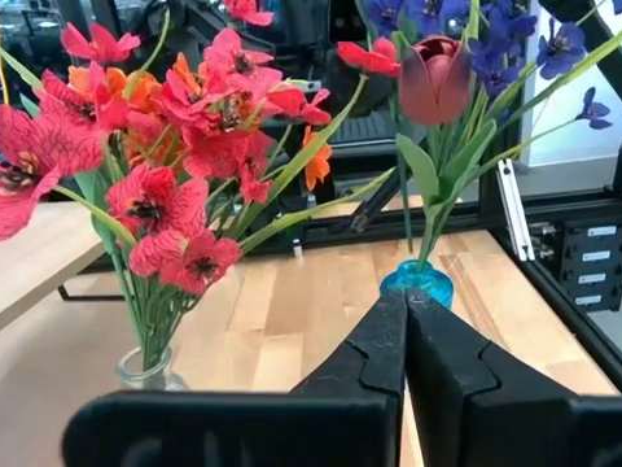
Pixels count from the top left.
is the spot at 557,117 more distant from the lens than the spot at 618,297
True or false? True
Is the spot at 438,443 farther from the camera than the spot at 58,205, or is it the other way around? The spot at 58,205
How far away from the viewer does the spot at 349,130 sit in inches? 40.4 inches
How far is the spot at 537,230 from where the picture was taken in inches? 25.8 inches
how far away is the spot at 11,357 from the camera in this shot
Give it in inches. 20.9 inches
